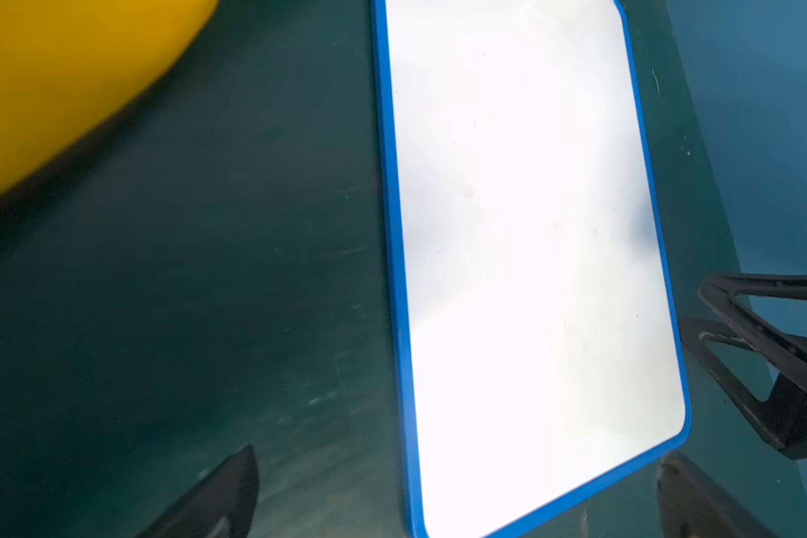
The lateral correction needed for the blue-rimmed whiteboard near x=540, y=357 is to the right.
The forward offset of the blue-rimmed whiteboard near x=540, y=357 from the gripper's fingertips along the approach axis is 3.3 in.
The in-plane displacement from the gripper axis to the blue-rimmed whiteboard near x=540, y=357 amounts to 1.6 in to the right and 2.2 in down.
